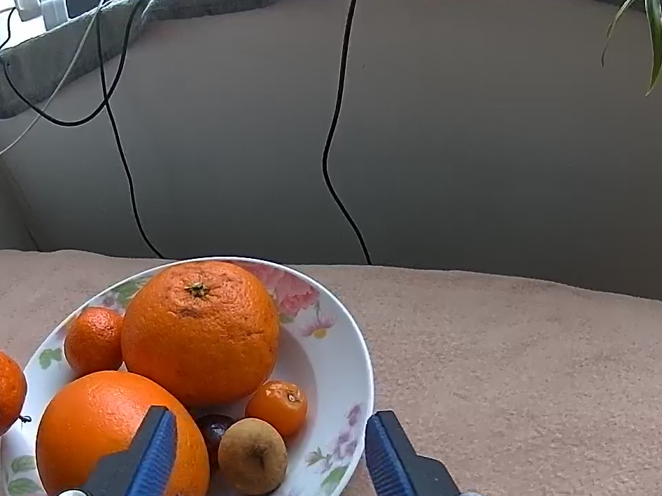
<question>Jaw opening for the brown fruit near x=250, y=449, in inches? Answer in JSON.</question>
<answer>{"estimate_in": 1.0}</answer>
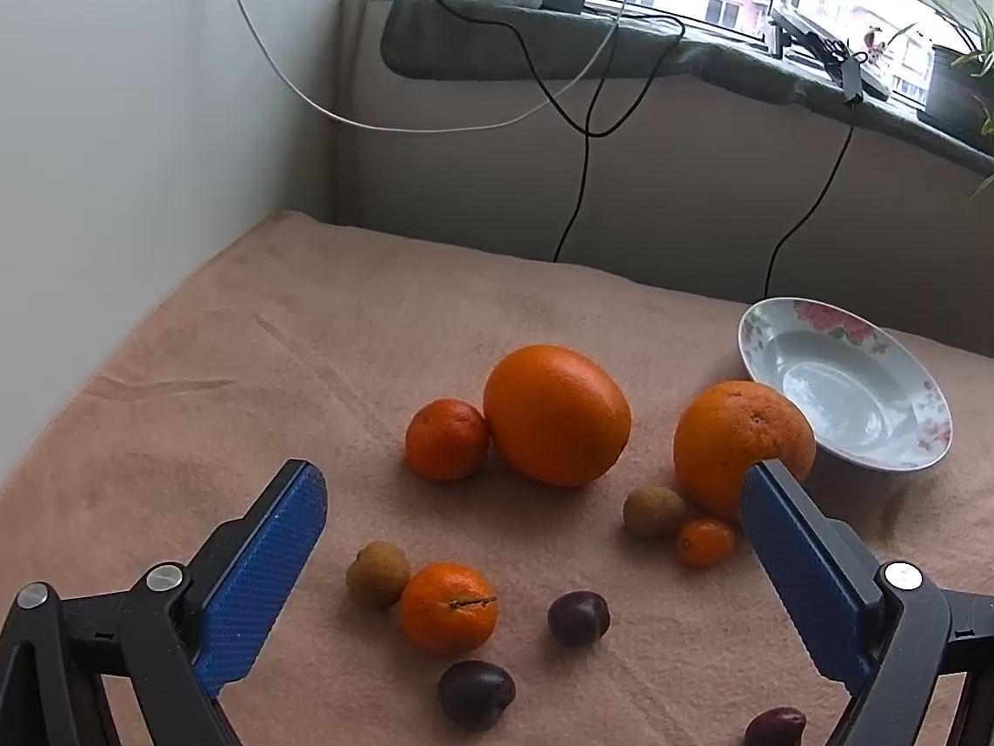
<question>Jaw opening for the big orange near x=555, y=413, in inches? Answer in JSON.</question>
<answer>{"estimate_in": 2.9}</answer>
